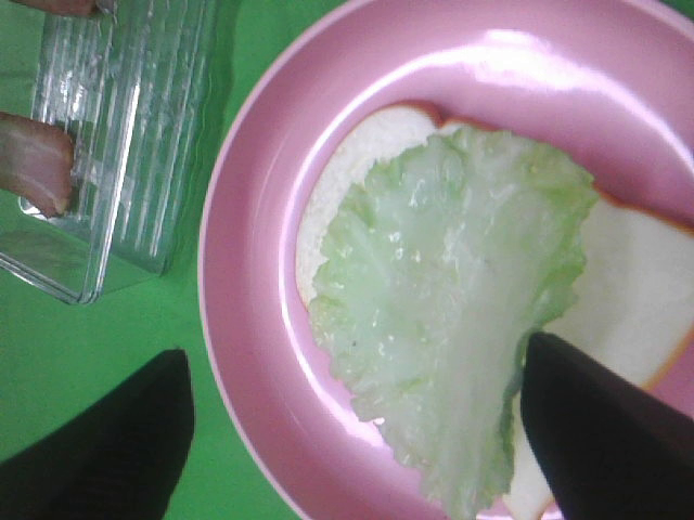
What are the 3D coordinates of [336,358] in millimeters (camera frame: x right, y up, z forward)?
(-4, -43, 197)

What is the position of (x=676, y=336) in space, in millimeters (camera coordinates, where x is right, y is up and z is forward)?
(95, -28, 159)

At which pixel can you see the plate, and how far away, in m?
[251, 217], 0.233 m

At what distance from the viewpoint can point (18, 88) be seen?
12.49 inches

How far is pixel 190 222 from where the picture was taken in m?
0.27

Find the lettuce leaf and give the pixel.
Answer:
(434, 294)

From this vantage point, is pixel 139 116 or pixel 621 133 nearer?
pixel 621 133

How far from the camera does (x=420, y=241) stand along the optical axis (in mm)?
177

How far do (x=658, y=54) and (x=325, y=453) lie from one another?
7.23 inches

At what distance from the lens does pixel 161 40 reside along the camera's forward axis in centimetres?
26.6

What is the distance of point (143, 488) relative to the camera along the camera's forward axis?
0.09 m

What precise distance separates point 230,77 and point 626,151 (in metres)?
0.17

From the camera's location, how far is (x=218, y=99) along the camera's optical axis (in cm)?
25.5

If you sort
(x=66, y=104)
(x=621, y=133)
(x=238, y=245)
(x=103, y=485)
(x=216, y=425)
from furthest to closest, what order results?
1. (x=66, y=104)
2. (x=216, y=425)
3. (x=238, y=245)
4. (x=621, y=133)
5. (x=103, y=485)

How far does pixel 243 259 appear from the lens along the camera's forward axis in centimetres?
23.4

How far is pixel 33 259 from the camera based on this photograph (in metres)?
0.26

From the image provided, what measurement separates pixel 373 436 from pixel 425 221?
0.317 ft

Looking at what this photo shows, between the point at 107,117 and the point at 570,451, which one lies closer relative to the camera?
the point at 570,451
